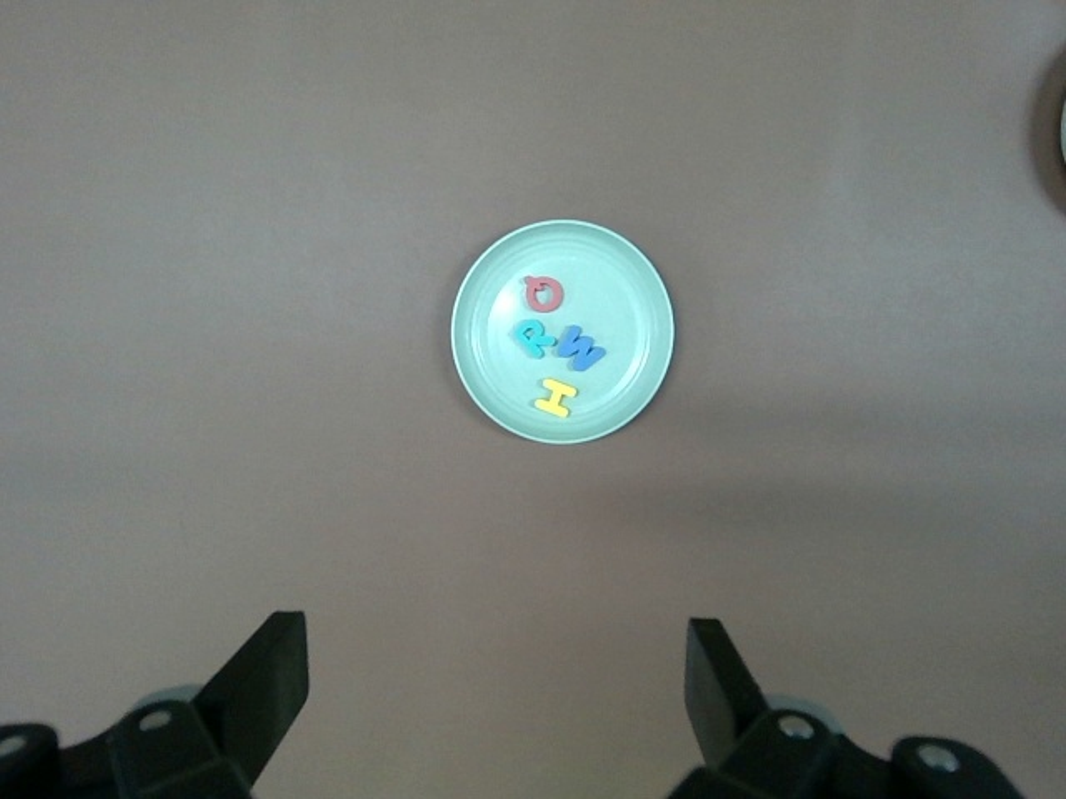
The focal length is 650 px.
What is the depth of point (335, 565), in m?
0.63
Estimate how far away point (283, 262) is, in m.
0.59
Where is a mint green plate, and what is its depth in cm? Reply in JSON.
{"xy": [508, 323], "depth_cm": 59.7}
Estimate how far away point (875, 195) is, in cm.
59.1
